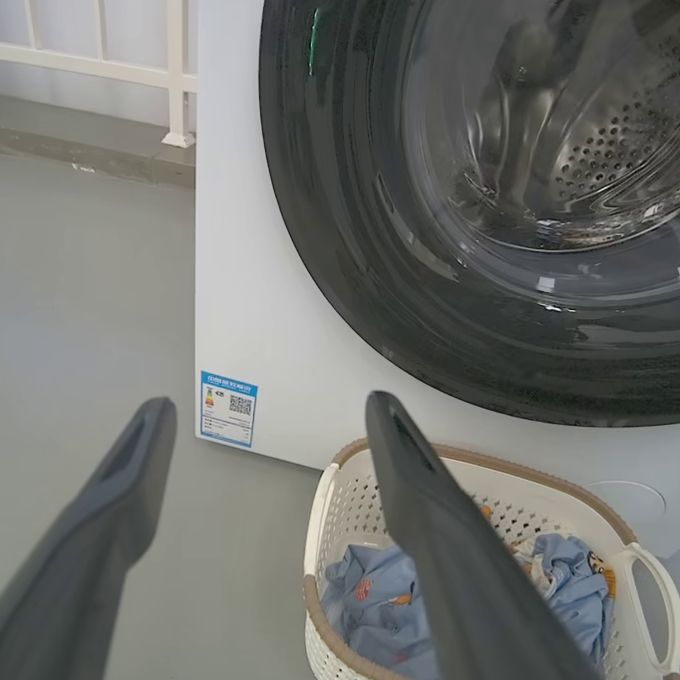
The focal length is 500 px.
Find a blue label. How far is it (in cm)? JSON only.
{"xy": [227, 409], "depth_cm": 54.7}
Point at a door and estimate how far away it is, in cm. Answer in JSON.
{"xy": [345, 273], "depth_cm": 37.8}
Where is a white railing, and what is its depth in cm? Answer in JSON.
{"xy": [50, 58], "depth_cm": 112.6}
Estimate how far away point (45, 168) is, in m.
1.187
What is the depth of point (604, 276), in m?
0.379
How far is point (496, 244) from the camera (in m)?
0.391
